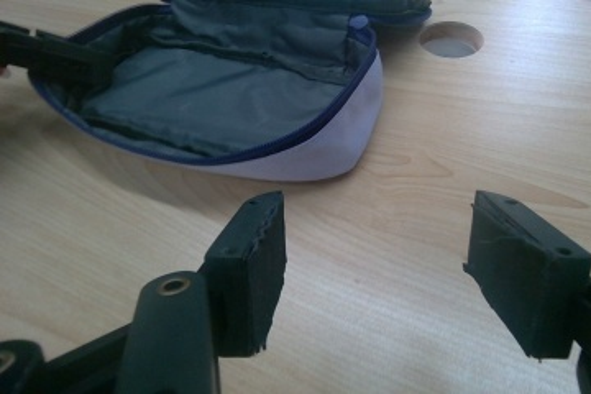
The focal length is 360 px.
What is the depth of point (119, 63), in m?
0.28
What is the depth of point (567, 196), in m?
0.19
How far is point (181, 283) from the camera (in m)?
0.07
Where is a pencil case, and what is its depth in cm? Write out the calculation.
Pixel: (240, 96)
Opposite edges: (36, 90), (381, 90)
Size in pixels = 381 − 36 = 345 px
Actual size ≈ 21.9 cm
Distance = focal length × actual size ÷ size in pixels = 360 × 21.9 ÷ 345 = 22.9 cm
